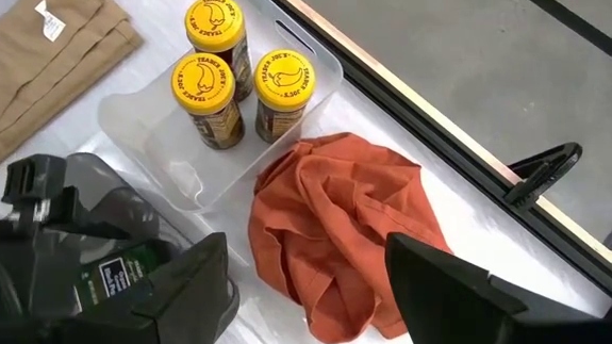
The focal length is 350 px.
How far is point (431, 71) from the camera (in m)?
1.369
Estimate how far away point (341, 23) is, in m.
1.415
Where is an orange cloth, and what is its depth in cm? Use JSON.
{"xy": [341, 225], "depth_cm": 28.8}
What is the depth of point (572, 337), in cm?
4.6
